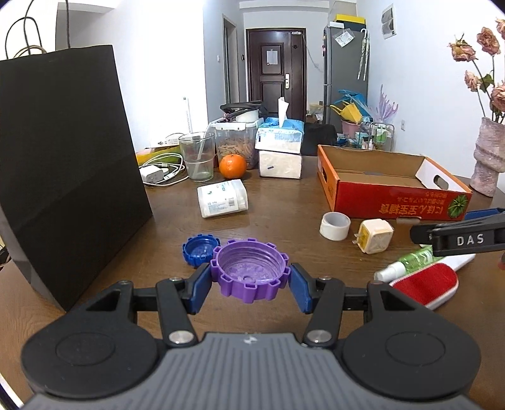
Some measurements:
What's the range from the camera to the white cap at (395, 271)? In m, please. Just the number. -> 0.248
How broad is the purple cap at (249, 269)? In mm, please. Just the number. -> 49
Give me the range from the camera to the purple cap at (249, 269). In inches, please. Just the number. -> 6.1
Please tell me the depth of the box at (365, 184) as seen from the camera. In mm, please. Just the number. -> 356
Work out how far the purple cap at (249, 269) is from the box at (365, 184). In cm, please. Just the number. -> 28.8
